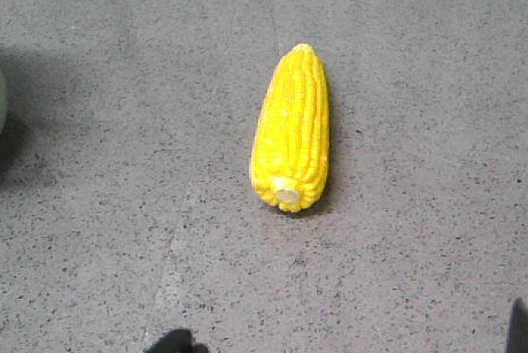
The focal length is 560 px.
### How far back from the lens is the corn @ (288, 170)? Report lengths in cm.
35.6 cm

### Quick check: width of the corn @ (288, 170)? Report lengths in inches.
1.9 in

